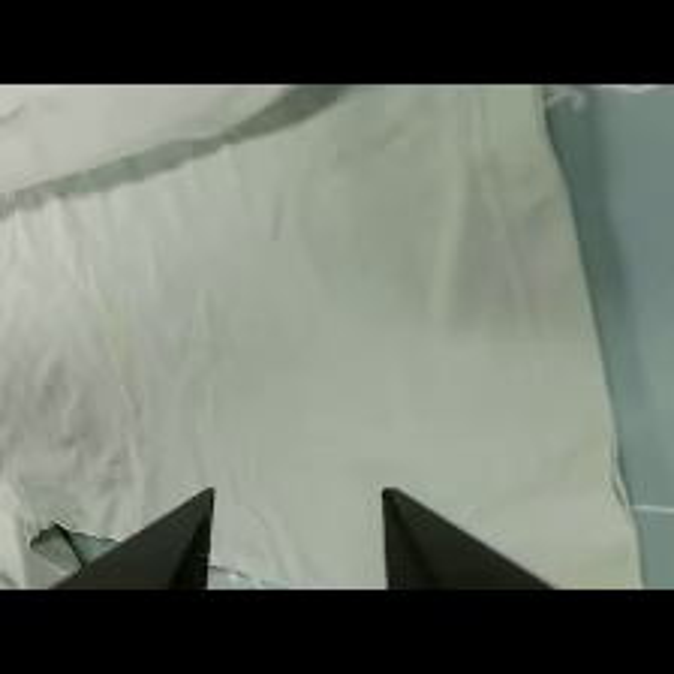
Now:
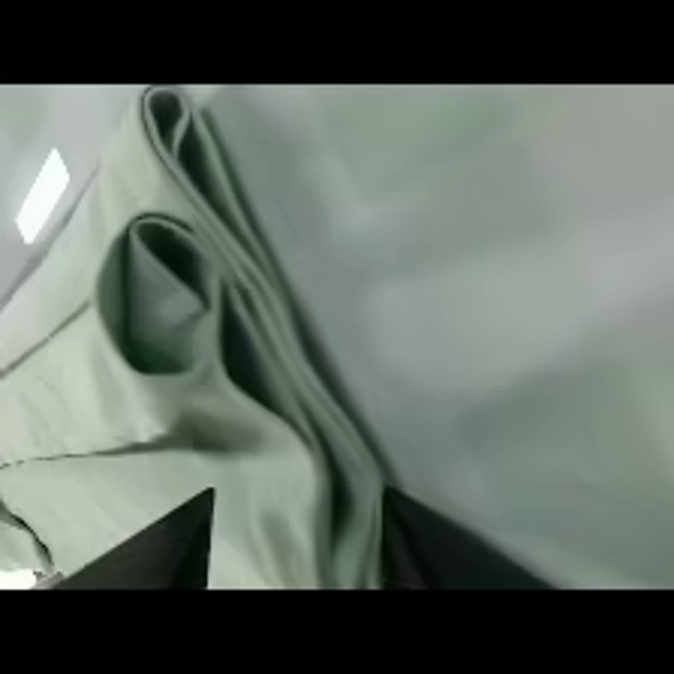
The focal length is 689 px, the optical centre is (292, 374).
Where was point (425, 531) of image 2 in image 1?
on the gripper
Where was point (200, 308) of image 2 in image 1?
out of view
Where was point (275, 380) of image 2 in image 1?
out of view
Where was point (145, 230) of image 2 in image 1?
out of view
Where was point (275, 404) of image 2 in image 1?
out of view
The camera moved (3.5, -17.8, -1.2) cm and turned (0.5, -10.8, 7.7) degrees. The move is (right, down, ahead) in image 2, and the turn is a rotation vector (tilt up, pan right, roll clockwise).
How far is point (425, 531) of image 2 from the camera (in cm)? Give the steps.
Match in image 1: it moves with the camera, so can't triangulate
Depth ≈ 16.2 cm
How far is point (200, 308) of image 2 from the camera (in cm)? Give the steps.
Match in image 1: out of view, so can't triangulate
Depth ≈ 19.1 cm
